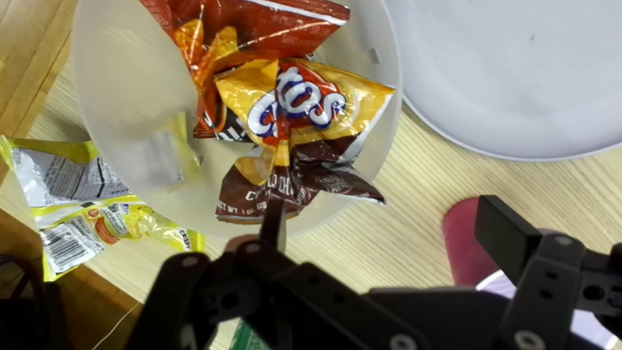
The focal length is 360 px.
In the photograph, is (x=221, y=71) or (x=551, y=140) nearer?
(x=221, y=71)

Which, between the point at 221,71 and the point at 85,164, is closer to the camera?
the point at 221,71

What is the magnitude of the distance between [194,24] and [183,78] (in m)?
0.110

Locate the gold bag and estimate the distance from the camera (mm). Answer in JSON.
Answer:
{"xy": [316, 128], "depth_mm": 209}

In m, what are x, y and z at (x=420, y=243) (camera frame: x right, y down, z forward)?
(0.099, 0.063, 0.329)

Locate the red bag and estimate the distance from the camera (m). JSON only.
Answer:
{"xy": [272, 34], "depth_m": 0.187}

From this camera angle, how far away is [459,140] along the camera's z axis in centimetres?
28.4

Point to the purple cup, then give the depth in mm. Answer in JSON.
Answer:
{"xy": [464, 250], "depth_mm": 265}

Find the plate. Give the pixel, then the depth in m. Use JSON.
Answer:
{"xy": [510, 97], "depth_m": 0.275}

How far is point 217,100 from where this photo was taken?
21.3 centimetres

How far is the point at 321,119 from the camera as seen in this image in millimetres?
205

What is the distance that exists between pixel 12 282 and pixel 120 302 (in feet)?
1.358

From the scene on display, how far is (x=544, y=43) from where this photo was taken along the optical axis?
0.851 ft

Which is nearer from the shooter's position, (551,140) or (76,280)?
(551,140)

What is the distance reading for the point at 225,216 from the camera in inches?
8.17

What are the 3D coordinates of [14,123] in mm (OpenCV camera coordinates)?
(-954, -163, 1137)

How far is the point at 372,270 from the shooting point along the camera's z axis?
0.345m

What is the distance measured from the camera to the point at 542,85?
26.9 cm

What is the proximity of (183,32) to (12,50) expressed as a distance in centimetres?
124.1

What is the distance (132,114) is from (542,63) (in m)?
0.302

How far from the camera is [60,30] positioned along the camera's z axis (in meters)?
1.025
